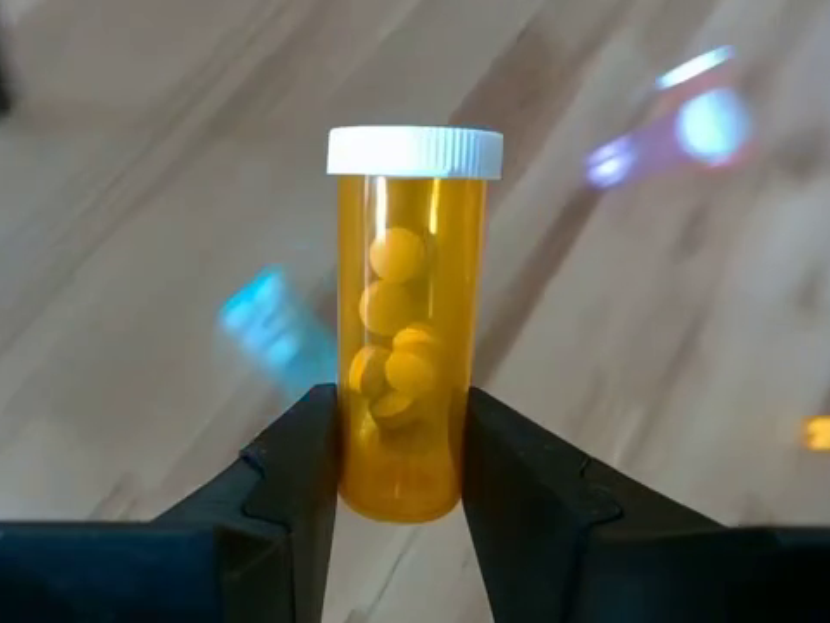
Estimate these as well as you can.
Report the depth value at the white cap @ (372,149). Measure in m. approximately 0.082 m
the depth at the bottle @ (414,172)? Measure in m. approximately 0.082 m
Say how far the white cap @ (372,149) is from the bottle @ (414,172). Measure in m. approximately 0.007 m
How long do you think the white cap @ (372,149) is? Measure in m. approximately 0.027 m
